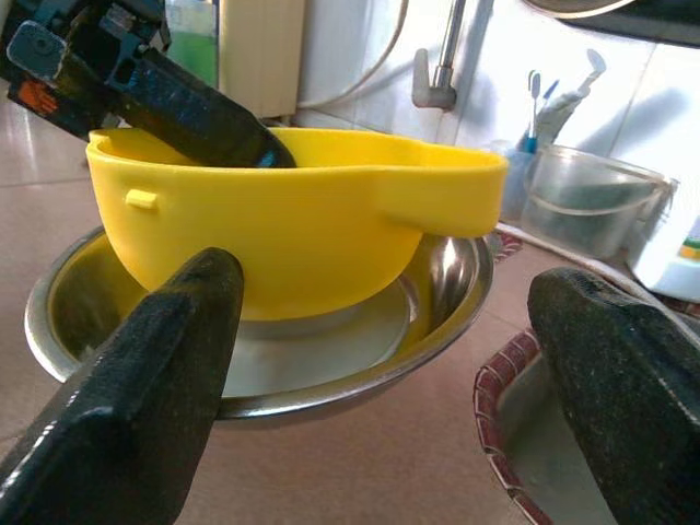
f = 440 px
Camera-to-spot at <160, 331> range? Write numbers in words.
six centimetres
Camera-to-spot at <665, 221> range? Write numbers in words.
forty centimetres
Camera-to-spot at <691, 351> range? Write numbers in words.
six centimetres
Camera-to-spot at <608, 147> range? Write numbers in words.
forty-nine centimetres
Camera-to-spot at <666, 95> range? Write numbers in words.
forty-five centimetres
